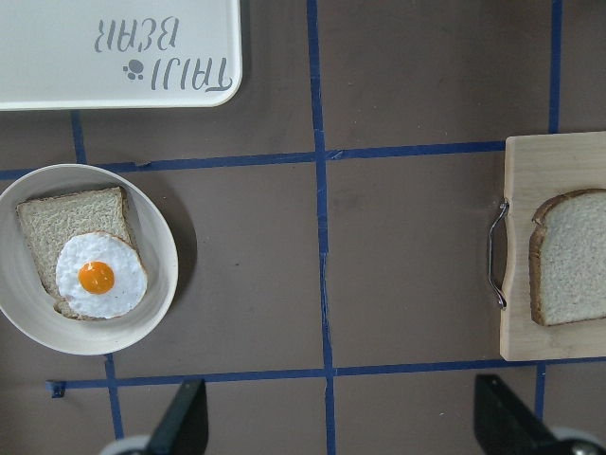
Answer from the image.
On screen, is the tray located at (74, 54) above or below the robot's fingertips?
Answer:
above
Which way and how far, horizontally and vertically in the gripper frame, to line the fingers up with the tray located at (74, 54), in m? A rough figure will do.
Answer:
left by 0.24 m, up by 0.20 m
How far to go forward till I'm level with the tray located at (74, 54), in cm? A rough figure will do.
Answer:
29 cm
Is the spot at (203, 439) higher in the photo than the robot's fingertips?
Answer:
no
